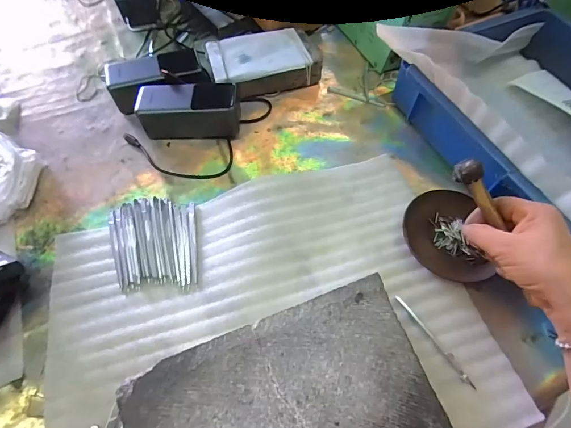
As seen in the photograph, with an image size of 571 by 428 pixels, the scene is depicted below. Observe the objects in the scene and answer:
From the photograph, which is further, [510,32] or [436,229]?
[510,32]

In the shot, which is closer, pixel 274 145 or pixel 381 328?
pixel 381 328

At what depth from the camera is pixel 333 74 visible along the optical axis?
562mm

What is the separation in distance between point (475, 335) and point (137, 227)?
391mm

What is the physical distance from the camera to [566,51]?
0.530 m

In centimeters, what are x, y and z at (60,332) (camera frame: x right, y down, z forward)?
(-23.4, 12.4, 36.0)

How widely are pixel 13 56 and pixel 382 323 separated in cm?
70.7

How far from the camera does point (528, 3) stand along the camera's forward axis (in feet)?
1.795

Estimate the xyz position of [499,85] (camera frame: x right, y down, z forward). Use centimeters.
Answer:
(33.3, -19.9, 54.2)

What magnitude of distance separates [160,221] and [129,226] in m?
0.035

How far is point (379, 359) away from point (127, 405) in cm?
21.2

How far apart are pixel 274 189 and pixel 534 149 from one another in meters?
0.409

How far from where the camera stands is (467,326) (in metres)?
0.369

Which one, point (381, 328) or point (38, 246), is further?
point (38, 246)

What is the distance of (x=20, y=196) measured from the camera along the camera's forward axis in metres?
0.424

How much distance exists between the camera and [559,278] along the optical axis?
281 millimetres

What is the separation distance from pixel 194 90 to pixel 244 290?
0.890 ft

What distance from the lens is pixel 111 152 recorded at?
0.476 metres

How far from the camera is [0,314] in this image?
36.3 cm

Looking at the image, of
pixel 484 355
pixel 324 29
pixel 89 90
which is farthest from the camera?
pixel 324 29

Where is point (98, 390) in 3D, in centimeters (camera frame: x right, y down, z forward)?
(-18.1, 17.0, 33.4)

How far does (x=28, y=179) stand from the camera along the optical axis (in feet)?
1.427

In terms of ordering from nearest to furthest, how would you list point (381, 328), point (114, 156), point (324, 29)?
point (381, 328) < point (114, 156) < point (324, 29)
